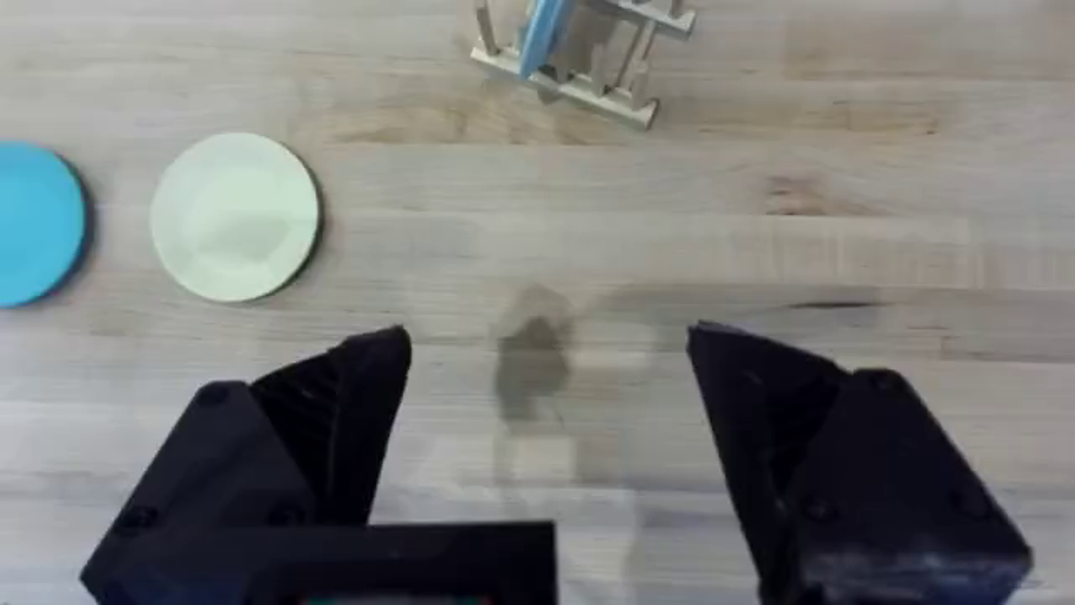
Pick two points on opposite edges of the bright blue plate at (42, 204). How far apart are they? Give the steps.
Actual size ≈ 10.0 cm
Opposite edges: (43, 150), (43, 294)
Size in pixels = 294 - 150 = 144 px
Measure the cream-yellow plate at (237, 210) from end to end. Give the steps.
Actual size ≈ 11.4 cm
Opposite edges: (175, 278), (295, 158)
Size in pixels = sqrt((295 - 175)^2 + (278 - 158)^2) = 170 px
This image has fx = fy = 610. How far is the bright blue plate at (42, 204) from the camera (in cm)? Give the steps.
Distance from the camera = focal length * actual size / size in pixels = 610 * 10.0 / 144 = 42.4 cm
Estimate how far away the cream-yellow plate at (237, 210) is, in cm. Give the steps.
Distance from the camera = focal length * actual size / size in pixels = 610 * 11.4 / 170 = 40.9 cm
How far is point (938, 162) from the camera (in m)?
0.40
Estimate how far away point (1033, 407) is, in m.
0.39
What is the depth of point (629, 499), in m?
0.40
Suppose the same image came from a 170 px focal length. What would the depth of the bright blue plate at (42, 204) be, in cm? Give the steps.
Distance from the camera = focal length * actual size / size in pixels = 170 * 10.0 / 144 = 11.8 cm
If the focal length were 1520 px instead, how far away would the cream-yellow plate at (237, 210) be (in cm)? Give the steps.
Distance from the camera = focal length * actual size / size in pixels = 1520 * 11.4 / 170 = 101.9 cm
